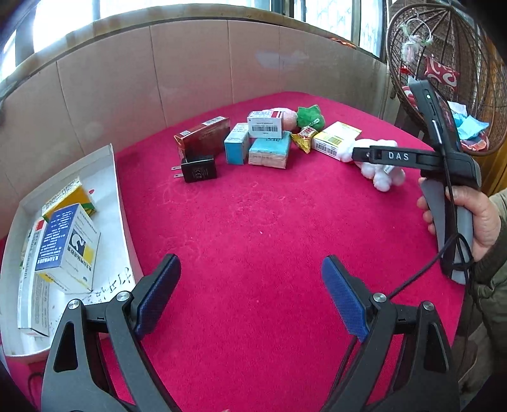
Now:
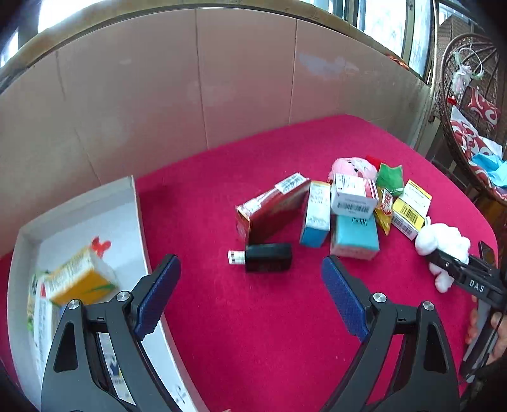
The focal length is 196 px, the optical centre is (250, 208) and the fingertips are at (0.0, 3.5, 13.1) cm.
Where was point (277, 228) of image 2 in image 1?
[209, 154]
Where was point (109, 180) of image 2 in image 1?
[93, 150]
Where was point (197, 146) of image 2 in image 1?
[158, 126]
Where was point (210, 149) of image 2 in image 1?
[168, 126]
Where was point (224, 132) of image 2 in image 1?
[179, 114]
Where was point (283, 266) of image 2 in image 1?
[209, 170]
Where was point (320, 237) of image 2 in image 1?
[240, 154]
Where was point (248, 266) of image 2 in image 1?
[185, 174]
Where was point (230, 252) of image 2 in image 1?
[173, 168]
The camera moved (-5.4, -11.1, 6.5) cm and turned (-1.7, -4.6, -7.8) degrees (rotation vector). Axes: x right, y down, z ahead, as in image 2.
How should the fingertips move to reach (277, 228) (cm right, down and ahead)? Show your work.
In image 1: (209, 154)
Lens distortion: small
Without the rotation = (209, 154) rotated by (1.7, 4.6, 7.8) degrees = (233, 144)
Shift in y = 144 − 228 = -84 px
Pixels from centre = 144 − 208 = -64 px
Depth = (focal length × move down − pixels from centre × move ahead) ÷ shift = (196 × (-11.1) − (-64) × 6.5) ÷ (-84) = (-2175.6 − (-416)) ÷ (-84) = -1759.6 ÷ (-84) = 20.9 cm
Right of the camera = (x − centre x) × depth ÷ focal length = (277 − 250) × 20.9 ÷ 196 = 2.9 cm
Down from the camera = (y − centre y) × depth ÷ focal length = (228 − 208) × 20.9 ÷ 196 = 2.1 cm
Offset = (right, down, depth) − fingertips = (2.9, 2.1, 20.9) − (0.0, 3.5, 13.1) = (2.9, -1.4, 7.8) cm
Between the fingers? no
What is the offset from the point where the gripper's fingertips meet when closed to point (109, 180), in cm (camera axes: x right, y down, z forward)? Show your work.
In image 1: (93, 150)
Lens distortion: too large to triangulate
Depth by eye ≈ 25.1 cm
Right of the camera ≈ -22.5 cm
Down from the camera ≈ -4.3 cm
Offset = (right, down, depth) − fingertips = (-22.5, -4.3, 25.1) − (0.0, 3.5, 13.1) = (-22.5, -7.8, 12.0) cm
Between the fingers? no
